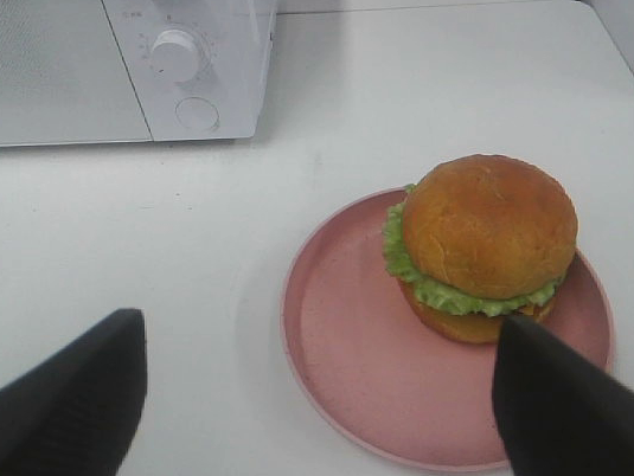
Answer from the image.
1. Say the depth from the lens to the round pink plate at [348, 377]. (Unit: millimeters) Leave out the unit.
381
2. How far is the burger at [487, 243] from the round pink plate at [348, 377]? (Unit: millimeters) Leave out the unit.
123
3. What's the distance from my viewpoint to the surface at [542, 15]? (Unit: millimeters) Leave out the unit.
629
